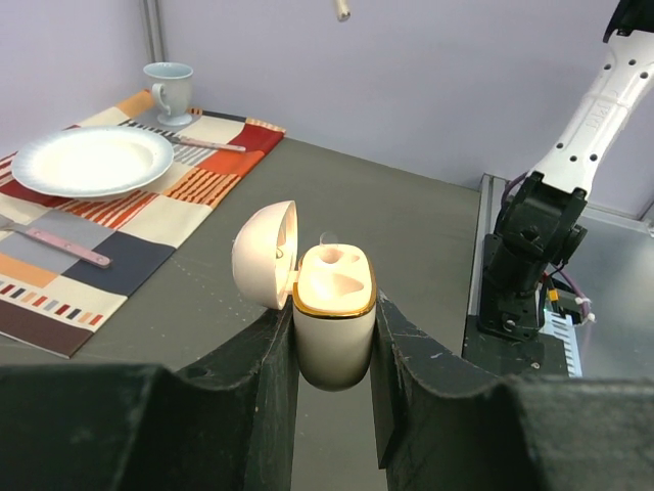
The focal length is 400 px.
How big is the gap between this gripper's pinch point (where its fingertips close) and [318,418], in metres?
0.254

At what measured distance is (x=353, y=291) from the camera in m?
0.112

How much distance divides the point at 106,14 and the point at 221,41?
20.3 centimetres

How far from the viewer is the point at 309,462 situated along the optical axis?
0.332 m

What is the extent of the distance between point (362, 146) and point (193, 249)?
431mm

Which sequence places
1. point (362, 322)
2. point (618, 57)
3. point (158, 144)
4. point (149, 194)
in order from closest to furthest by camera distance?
point (362, 322) → point (618, 57) → point (149, 194) → point (158, 144)

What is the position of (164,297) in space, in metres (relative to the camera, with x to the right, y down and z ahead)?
(-0.188, 0.057, 0.445)

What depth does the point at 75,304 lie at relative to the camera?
421 millimetres

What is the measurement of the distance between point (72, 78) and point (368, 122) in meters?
0.536

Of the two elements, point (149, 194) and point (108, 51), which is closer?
point (149, 194)

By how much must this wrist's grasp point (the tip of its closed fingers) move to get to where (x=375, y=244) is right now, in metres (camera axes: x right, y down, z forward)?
(0.060, -0.021, 0.417)

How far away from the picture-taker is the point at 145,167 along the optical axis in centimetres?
60.8

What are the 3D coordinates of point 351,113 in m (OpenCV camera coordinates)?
(0.037, -0.259, 0.777)

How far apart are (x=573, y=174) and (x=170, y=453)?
18.54 inches

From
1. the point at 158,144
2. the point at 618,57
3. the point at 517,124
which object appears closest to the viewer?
the point at 618,57

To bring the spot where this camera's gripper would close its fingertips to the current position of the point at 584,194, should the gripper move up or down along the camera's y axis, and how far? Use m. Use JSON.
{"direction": "up", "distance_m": 0.073}

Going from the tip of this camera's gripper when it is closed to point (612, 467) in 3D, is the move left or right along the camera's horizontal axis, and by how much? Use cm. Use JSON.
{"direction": "right", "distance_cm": 2.0}

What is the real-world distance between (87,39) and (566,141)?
0.779m

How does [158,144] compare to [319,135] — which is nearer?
[158,144]

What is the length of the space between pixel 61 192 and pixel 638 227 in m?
0.908

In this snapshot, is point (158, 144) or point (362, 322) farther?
point (158, 144)

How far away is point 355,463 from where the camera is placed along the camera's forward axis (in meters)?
0.336

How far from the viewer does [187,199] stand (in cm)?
58.5

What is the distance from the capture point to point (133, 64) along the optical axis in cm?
81.1

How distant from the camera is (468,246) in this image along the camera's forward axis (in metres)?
0.596

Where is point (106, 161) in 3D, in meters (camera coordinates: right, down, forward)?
(-0.350, -0.132, 0.614)

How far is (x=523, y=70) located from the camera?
0.642 m
